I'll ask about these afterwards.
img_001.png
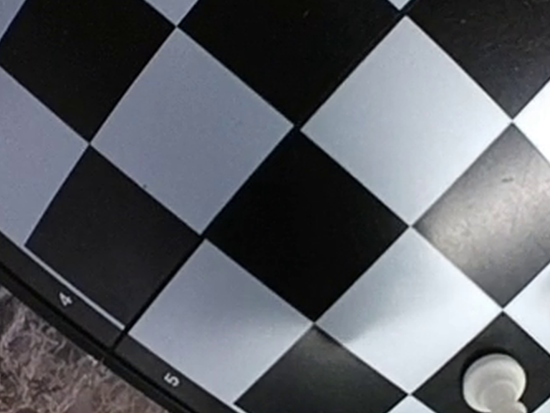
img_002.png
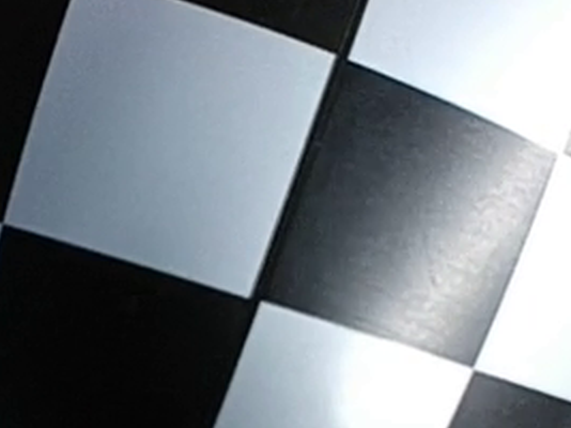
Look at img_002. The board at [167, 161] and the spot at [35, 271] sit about 0.021 meters from each other.
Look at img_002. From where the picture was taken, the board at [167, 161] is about 0.086 meters away.
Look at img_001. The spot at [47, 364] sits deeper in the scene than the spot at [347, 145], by 0.042 meters.
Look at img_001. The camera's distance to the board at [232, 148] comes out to 0.118 meters.
